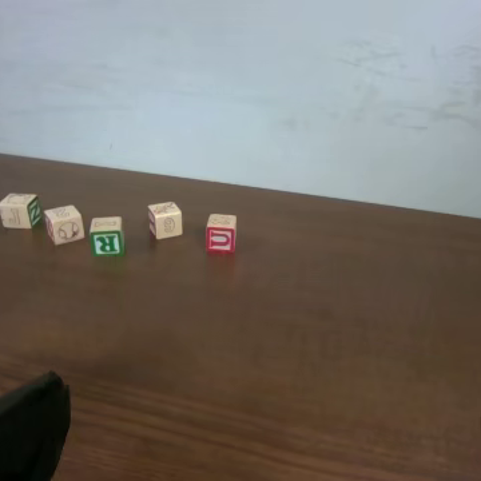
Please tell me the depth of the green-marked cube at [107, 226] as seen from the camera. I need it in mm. 445 mm
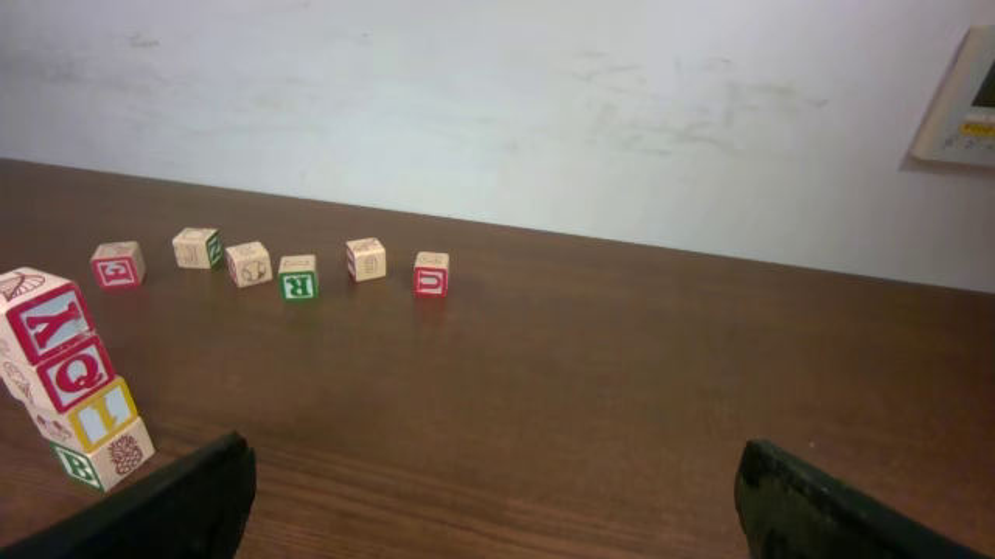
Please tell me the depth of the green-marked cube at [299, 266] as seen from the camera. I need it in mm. 445 mm
